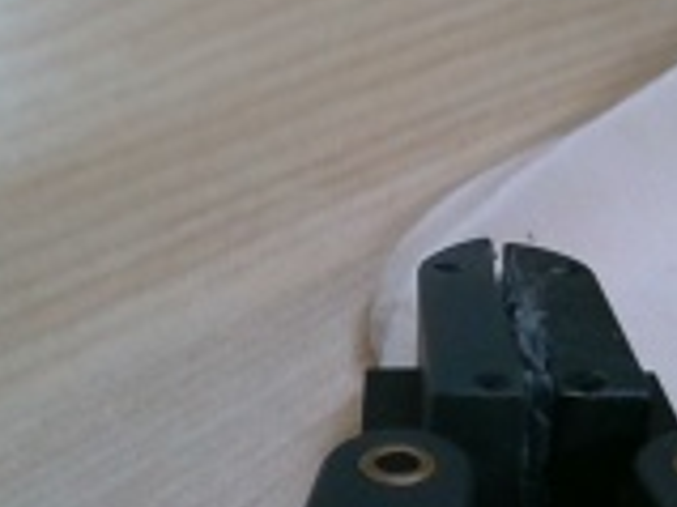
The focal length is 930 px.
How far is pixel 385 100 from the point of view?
18.0 cm

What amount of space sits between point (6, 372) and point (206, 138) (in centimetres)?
5.5

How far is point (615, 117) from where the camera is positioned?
6.71 inches

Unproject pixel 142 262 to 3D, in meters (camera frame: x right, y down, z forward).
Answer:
(-0.030, 0.001, 0.145)

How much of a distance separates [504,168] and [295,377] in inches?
2.44

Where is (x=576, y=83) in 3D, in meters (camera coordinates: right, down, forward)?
(0.052, -0.037, 0.199)

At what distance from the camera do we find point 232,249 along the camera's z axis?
15.0cm

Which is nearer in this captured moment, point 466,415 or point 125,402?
point 466,415

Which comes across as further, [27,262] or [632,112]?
[632,112]

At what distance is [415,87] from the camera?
0.18 m

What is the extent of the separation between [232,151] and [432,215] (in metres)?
0.04

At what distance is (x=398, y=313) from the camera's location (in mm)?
147

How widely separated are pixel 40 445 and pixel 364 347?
1.94 inches

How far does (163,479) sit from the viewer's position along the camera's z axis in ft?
0.41

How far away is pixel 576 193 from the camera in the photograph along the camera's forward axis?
0.16 meters

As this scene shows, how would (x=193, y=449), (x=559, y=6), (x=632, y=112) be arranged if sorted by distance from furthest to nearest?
(x=559, y=6) > (x=632, y=112) > (x=193, y=449)

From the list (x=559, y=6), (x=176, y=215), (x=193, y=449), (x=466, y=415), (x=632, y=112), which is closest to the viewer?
(x=466, y=415)

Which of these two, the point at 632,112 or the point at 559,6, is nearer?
the point at 632,112

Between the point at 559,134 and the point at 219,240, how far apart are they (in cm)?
7.7

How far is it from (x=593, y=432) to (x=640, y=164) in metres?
0.10

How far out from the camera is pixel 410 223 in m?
0.16

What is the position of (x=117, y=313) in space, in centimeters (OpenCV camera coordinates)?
(-3.2, 0.9, 13.9)

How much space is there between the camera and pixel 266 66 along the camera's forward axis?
0.586ft
